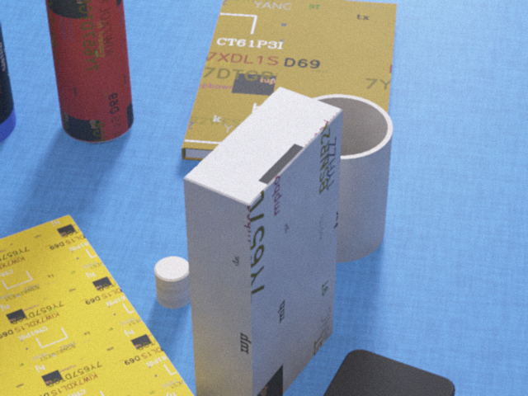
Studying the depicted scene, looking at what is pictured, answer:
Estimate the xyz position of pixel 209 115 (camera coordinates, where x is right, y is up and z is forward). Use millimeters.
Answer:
(-40, 61, 929)

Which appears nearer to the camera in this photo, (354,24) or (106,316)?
(106,316)

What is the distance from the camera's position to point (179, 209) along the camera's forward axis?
0.86 m

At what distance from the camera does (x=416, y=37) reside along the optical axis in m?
1.03

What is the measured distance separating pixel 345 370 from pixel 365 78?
0.963 ft

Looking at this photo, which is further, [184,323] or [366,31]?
[366,31]

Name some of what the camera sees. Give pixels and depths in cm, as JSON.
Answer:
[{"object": "cylinder", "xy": [172, 282], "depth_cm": 77.7}, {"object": "box", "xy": [264, 247], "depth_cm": 64.0}]

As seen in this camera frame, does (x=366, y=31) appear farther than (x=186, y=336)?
Yes

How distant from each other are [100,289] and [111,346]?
0.05 m

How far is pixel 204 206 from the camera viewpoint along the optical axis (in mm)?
627

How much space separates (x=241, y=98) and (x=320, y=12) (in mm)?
134

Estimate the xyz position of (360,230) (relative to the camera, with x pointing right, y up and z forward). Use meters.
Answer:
(0.062, -0.021, 0.811)

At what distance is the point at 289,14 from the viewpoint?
3.386 ft

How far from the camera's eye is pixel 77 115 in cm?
90.1

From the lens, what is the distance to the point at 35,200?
0.87 m

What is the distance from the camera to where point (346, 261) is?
825 millimetres

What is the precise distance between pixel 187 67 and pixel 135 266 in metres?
0.23

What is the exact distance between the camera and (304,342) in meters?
0.74
